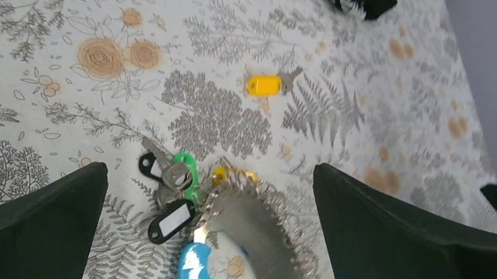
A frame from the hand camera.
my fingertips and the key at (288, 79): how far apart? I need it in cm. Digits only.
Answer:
28.8
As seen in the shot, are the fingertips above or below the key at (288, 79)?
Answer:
below
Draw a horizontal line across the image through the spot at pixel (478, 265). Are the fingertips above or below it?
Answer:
above
